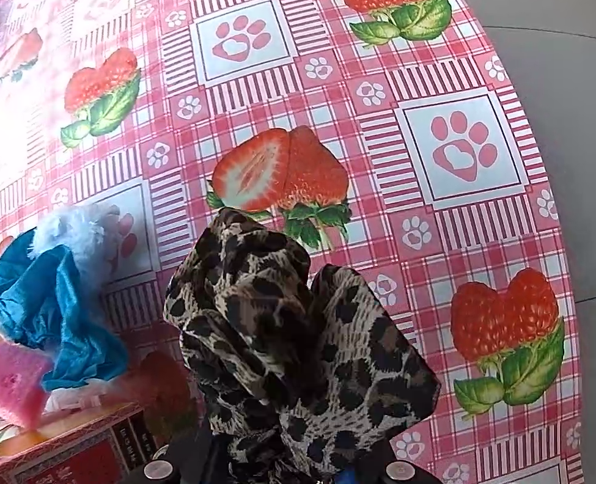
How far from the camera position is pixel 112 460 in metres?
0.155

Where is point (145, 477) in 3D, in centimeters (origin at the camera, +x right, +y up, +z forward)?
(-3.3, -5.0, 6.4)

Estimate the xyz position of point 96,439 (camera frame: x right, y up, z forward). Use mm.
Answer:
(-102, -96, 151)

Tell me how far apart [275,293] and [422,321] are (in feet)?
0.513

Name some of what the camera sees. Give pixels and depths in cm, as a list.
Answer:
- leopard-print cloth (295, 349): 8.2 cm

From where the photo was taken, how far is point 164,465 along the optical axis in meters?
0.070

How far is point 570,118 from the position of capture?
2.566 feet

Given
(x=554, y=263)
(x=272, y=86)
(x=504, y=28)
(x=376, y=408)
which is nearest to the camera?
(x=376, y=408)

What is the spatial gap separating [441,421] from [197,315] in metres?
0.186

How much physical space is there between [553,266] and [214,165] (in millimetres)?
230

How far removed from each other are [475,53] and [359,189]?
0.452ft

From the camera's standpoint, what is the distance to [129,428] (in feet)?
0.595

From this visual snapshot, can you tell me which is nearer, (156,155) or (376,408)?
(376,408)

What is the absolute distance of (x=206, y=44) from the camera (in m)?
0.260

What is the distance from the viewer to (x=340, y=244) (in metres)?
0.224

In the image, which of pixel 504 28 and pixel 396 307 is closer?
pixel 396 307

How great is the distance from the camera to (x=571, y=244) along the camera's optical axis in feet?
2.398

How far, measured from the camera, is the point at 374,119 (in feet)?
0.764
